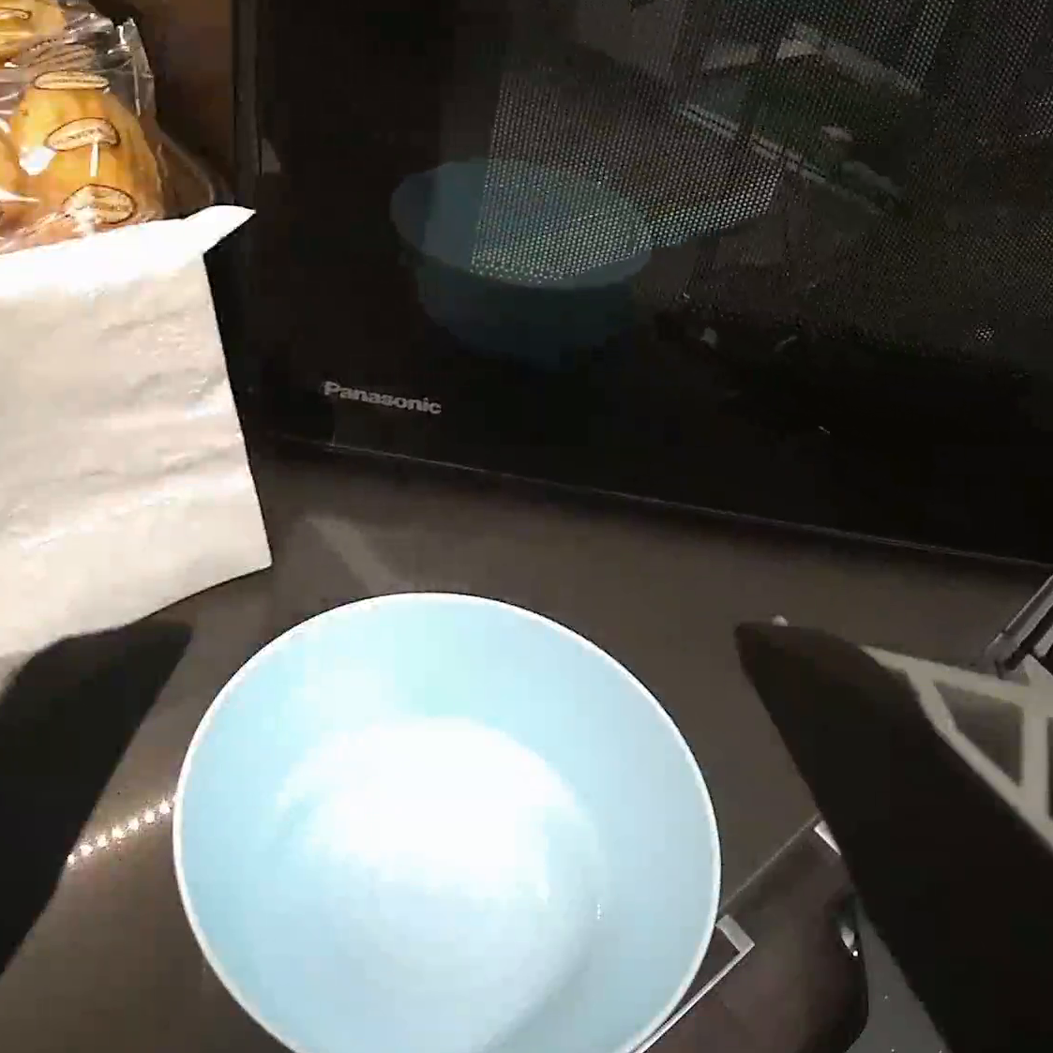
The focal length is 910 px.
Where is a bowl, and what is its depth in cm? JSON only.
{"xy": [445, 848], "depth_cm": 23.0}
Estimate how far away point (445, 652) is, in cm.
24.0
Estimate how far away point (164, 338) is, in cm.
24.1
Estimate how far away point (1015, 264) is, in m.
0.27
